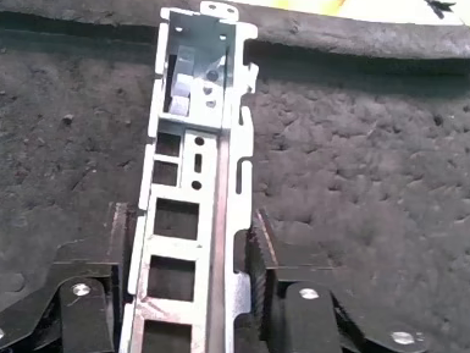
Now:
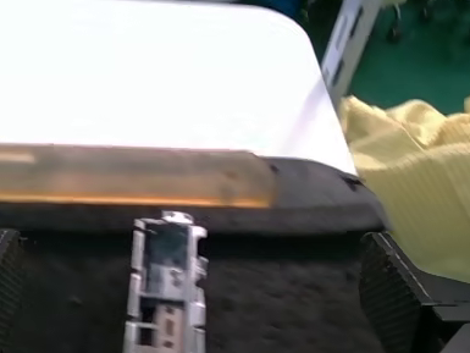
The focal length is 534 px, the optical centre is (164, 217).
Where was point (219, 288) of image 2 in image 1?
[269, 120]
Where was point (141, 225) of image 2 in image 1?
[167, 16]
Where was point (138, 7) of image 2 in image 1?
out of view
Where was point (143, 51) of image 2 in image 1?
out of view
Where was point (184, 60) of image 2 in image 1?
out of view
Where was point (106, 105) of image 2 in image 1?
out of view
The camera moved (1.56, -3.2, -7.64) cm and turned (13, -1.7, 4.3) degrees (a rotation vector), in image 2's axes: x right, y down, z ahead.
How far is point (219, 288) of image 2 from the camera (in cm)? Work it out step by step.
Same point in image 1: (269, 120)
Lens distortion: small
Corrected for the turn = (269, 120) rotated by (-13, 1.7, -4.3) degrees = (281, 234)
Parallax in x = 281 − 219 = 62 px
Pixels from centre = 281 − 164 = 117 px
Depth = (focal length × move right − pixels from centre × move ahead) ÷ parallax = (534 × 1.56 − 117 × (-7.64)) ÷ 62 = (833.04 − (-893.88)) ÷ 62 = 1726.92 ÷ 62 = 27.9 cm
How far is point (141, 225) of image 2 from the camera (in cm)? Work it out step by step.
Same point in image 1: (167, 16)
Lens distortion: small
Corrected for the turn = (167, 16) rotated by (-13, 1.7, -4.3) degrees = (172, 145)
Parallax in y = 145 − 225 = -80 px
Pixels from centre = 145 − 217 = -72 px
Depth = (focal length × move down − pixels from centre × move ahead) ÷ parallax = (534 × (-3.2) − (-72) × (-7.64)) ÷ (-80) = (-1708.8 − 550.08) ÷ (-80) = -2258.88 ÷ (-80) = 28.2 cm
